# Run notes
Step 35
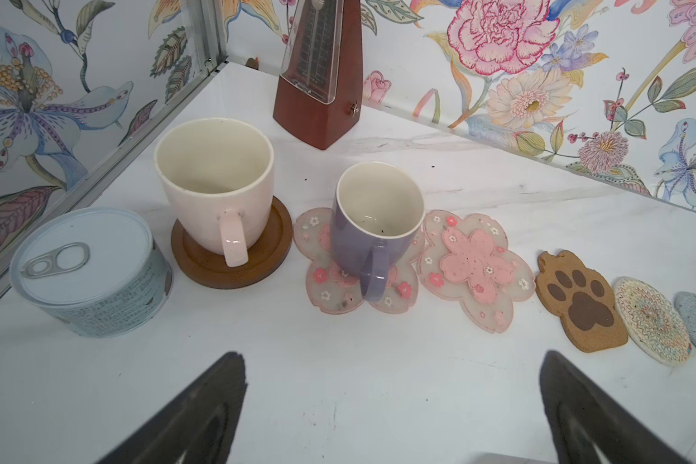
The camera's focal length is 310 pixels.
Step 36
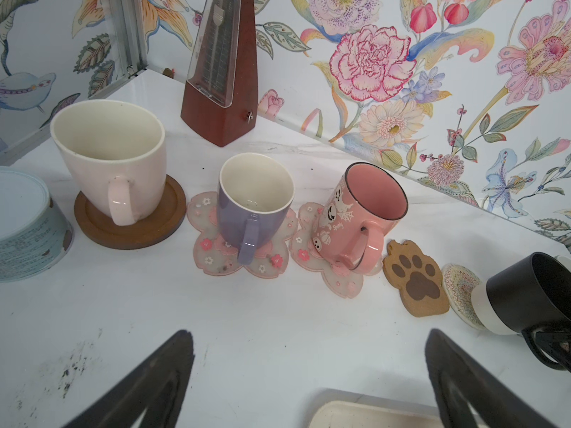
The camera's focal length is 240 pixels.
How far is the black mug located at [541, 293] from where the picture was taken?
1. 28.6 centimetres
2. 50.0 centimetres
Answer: 1
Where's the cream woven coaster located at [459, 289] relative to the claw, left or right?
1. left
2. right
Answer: 2
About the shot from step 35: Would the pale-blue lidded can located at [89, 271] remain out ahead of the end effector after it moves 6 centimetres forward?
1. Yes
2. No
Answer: 1
